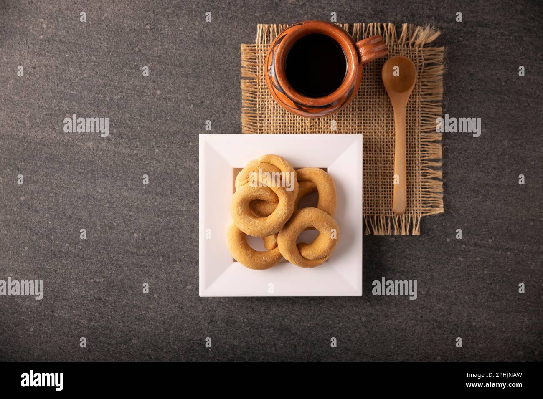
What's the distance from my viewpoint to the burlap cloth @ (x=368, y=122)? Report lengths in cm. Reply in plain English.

Roughly 46.9 centimetres from the viewpoint.

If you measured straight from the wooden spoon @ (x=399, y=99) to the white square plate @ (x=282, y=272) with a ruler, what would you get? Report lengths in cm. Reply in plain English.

Best guess: 22.7 centimetres.

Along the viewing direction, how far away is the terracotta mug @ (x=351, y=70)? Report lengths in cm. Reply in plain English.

It's roughly 40.5 centimetres from the lens.

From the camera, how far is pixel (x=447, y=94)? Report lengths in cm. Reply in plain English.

Close to 47.6 centimetres.

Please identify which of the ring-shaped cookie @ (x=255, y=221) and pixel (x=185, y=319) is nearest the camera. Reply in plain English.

Pretty sure it's the ring-shaped cookie @ (x=255, y=221).

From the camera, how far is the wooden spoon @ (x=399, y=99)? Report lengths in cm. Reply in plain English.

It's about 45.9 centimetres away.

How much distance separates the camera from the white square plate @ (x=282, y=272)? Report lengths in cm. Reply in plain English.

It's about 44.2 centimetres away.

